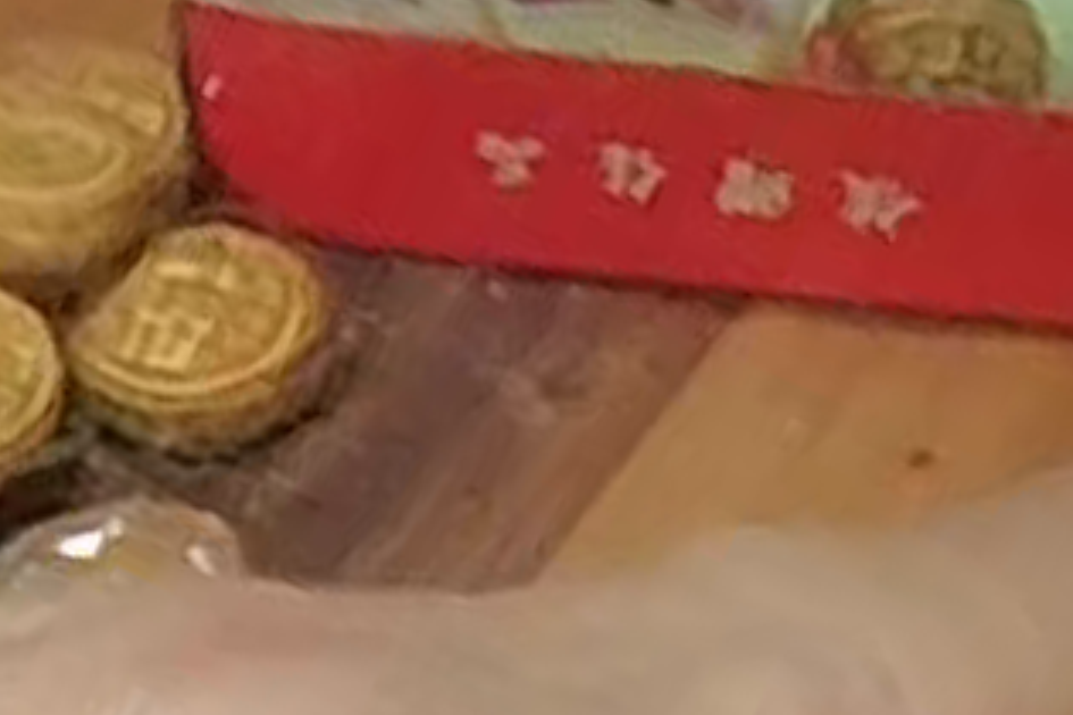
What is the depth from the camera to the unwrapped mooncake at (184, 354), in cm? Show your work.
Edges: (64, 342), (335, 342)
Real size across the line of sight ≈ 7.3 cm
Apparent size = 335 − 64 = 271 px
Focal length ≈ 2400 px
Distance from the camera = focal length × real size / apparent size = 2400 × 7.3 / 271 = 64.6 cm
